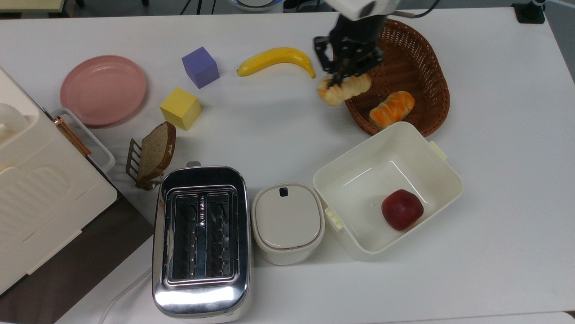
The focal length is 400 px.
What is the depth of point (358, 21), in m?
0.622
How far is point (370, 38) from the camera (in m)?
0.646
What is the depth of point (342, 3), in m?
0.565
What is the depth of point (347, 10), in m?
0.564
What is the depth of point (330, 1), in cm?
57.7
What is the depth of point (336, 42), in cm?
68.0
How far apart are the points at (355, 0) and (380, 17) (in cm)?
8.1
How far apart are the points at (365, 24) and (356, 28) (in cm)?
1.4
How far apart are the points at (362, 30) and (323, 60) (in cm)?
9.8
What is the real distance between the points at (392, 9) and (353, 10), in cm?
8.5
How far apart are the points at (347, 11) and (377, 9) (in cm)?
5.3
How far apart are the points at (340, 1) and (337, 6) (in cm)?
0.9
